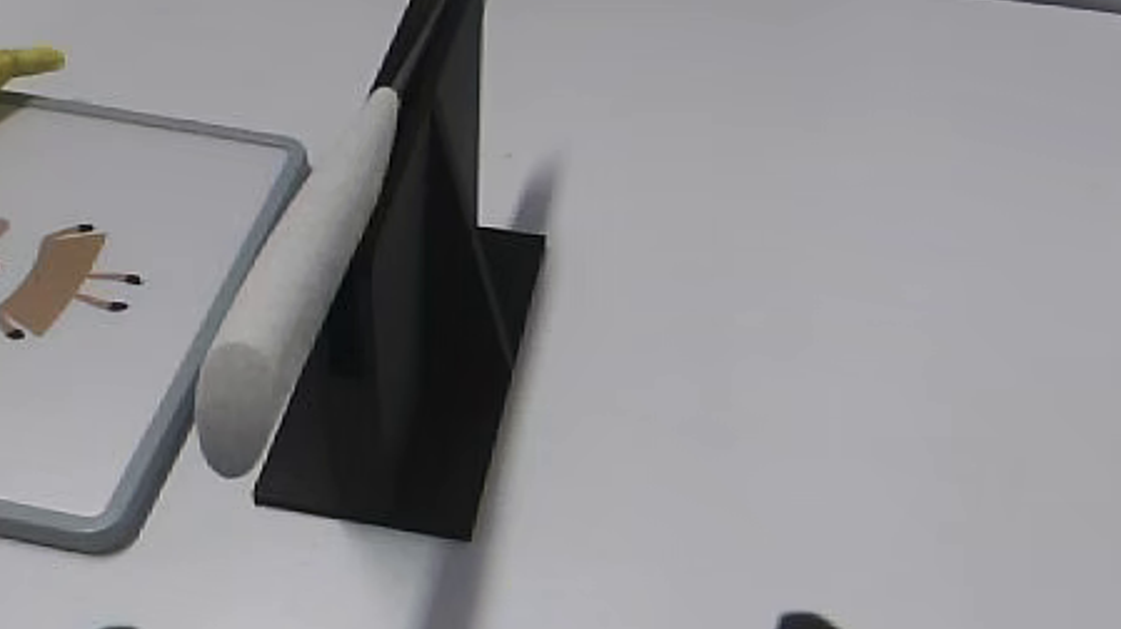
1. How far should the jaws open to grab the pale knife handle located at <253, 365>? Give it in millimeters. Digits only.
20
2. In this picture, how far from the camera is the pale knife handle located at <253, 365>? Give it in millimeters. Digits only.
270
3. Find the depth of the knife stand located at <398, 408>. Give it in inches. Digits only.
15.7
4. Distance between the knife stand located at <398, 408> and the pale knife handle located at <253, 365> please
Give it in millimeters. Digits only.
130
